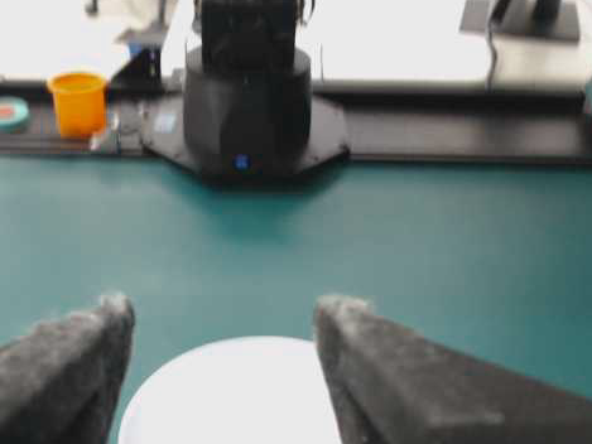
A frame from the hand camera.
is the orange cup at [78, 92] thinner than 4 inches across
Yep
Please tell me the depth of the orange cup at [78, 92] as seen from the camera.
0.81 meters
